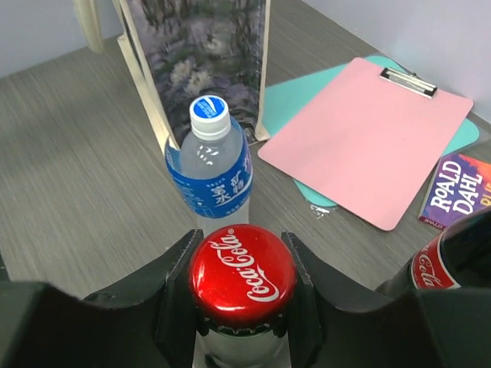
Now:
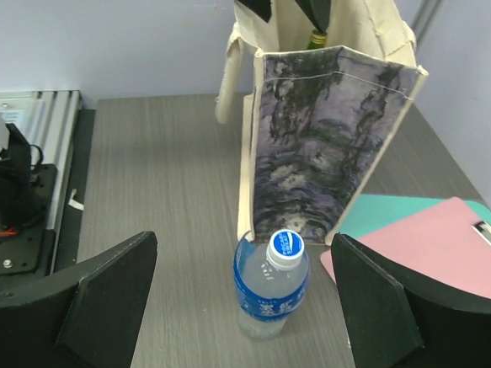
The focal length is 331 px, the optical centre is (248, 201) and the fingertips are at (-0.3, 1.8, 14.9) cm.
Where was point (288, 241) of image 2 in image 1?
[208, 105]
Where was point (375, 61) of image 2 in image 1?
out of view
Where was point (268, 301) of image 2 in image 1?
[217, 181]
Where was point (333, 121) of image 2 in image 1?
out of view
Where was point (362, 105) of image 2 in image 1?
out of view
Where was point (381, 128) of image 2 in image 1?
out of view
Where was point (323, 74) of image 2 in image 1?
out of view
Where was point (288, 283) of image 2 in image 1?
[228, 156]
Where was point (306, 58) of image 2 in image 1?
out of view
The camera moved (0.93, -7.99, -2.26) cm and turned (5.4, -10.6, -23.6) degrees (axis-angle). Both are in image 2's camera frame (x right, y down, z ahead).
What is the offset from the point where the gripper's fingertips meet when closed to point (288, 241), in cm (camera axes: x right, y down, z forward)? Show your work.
In image 1: (208, 105)
Lens distortion: small
Corrected for the turn = (208, 105) rotated by (-5.4, 10.6, 23.6) degrees = (303, 141)
Parallax in y = 141 - 241 = -100 px
Pixels from centre = 141 - 201 = -60 px
Depth = (focal length * move down - pixels from centre * move ahead) / parallax = (331 * (-7.99) - (-60) * (-2.26)) / (-100) = (-2644.69 - 135.6) / (-100) = -2780.29 / (-100) = 27.8 cm
Right of the camera = (x - centre x) * depth / focal length = (288 - 248) * 27.8 / 331 = 3.4 cm
Down from the camera = (y - centre y) * depth / focal length = (241 - 201) * 27.8 / 331 = 3.4 cm
Offset = (right, down, depth) - fingertips = (3.4, 3.4, 27.8) - (-0.3, 1.8, 14.9) = (3.7, 1.6, 12.9) cm
Is that point where the fingertips would close? no
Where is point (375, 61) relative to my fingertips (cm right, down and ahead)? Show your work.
In image 1: out of view, so can't triangulate
Depth by eye: about 28.3 cm
Right of the camera = (x - centre x) * depth / focal length = (375 - 248) * 28.3 / 331 = 10.9 cm
Down from the camera = (y - centre y) * depth / focal length = (61 - 201) * 28.3 / 331 = -12.0 cm
Offset = (right, down, depth) - fingertips = (10.9, -12.0, 28.3) - (-0.3, 1.8, 14.9) = (11.2, -13.8, 13.4) cm
Is that point where the fingertips would close? no
